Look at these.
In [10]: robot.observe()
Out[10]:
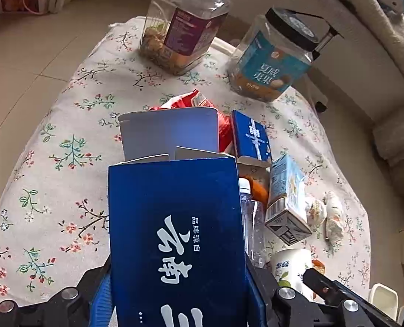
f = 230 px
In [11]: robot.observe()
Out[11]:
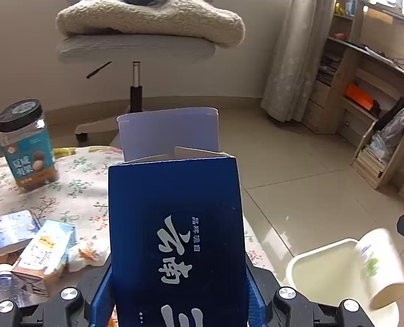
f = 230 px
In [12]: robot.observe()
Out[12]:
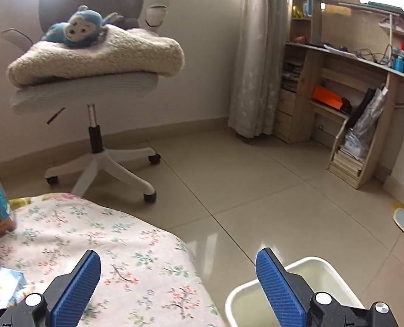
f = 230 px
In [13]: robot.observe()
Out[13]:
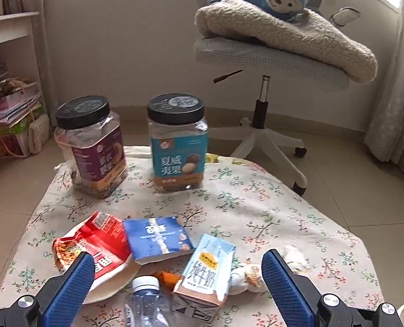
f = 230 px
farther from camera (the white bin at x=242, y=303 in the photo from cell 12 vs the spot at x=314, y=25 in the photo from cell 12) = spot at x=314, y=25 in the photo from cell 12
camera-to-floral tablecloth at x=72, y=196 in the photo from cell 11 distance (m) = 0.360
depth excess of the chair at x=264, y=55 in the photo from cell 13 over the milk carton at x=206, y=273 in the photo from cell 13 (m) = 0.297
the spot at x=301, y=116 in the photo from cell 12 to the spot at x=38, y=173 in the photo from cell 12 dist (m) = 1.710
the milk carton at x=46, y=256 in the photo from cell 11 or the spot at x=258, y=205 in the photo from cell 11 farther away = spot at x=258, y=205 in the photo from cell 11
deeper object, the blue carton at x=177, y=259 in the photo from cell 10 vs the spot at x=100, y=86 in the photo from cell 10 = spot at x=100, y=86 in the photo from cell 10
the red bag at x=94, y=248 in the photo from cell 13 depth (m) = 0.260
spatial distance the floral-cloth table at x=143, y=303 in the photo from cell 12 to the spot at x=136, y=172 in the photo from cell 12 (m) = 0.849
